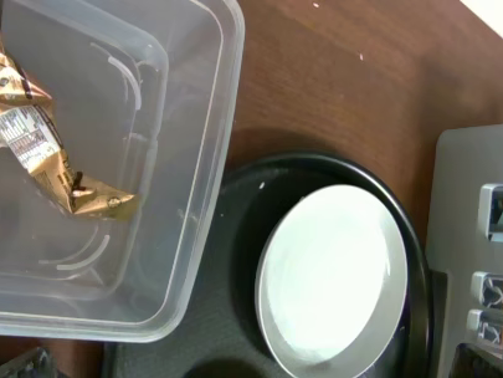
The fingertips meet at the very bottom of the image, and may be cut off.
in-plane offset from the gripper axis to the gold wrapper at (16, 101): left 12.9 centimeters and up 3.7 centimeters
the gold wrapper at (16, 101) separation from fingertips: 20.3 centimeters
